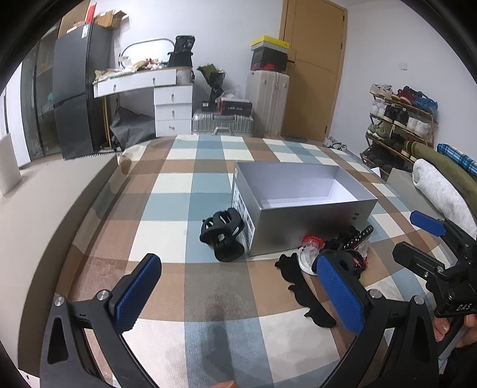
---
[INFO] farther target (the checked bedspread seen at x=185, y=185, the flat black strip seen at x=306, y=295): checked bedspread
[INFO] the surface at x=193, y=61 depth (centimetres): 141
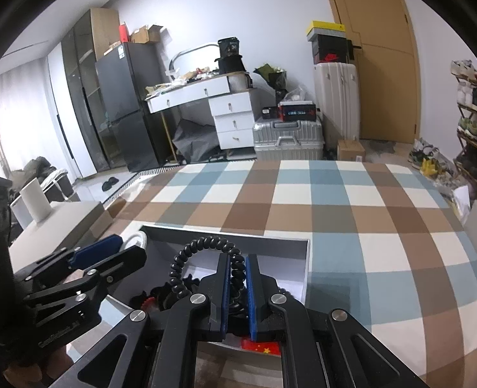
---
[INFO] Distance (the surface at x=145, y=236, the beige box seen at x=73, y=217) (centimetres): 32
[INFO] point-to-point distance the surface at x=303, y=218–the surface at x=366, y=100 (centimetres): 190
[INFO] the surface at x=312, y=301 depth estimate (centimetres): 16
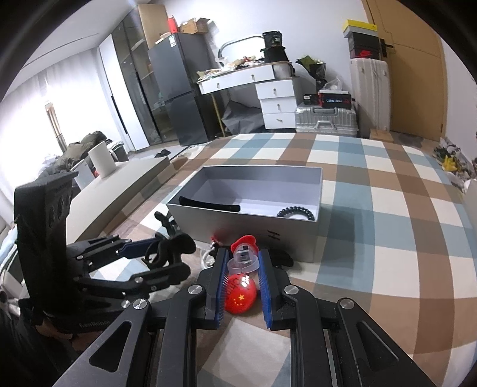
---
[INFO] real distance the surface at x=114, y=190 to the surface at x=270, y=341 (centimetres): 46
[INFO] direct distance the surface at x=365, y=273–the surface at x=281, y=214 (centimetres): 13
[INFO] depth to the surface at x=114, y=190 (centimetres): 38
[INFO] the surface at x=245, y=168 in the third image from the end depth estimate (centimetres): 24
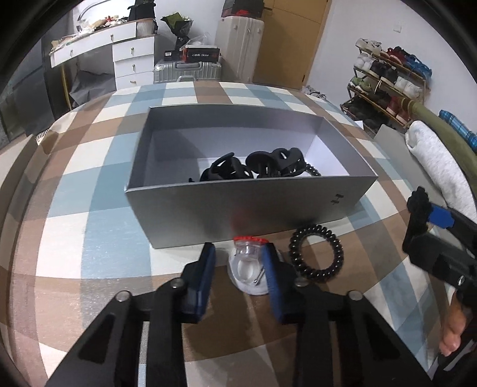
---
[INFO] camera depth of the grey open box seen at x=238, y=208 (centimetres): 11
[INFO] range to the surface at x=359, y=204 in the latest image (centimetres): 19
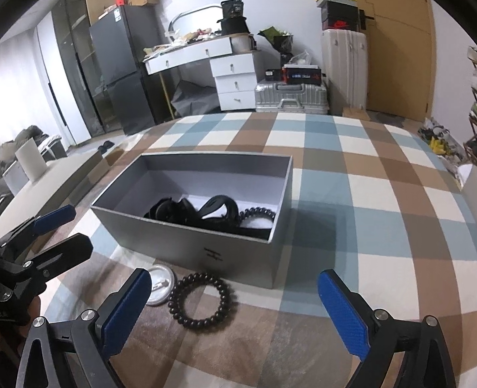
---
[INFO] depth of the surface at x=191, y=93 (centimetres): 180
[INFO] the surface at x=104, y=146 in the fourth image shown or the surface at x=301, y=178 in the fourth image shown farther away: surface at x=104, y=146 in the fourth image shown
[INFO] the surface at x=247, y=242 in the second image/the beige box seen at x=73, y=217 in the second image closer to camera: surface at x=247, y=242 in the second image
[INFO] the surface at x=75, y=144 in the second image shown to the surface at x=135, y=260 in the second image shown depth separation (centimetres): 199
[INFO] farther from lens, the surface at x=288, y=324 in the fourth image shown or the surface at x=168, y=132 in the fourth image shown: surface at x=168, y=132 in the fourth image shown
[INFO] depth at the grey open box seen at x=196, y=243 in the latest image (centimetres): 14
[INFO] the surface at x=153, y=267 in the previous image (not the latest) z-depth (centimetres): 11
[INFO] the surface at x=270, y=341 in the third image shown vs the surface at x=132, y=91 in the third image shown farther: surface at x=132, y=91 in the third image shown
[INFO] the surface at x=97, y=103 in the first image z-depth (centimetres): 118
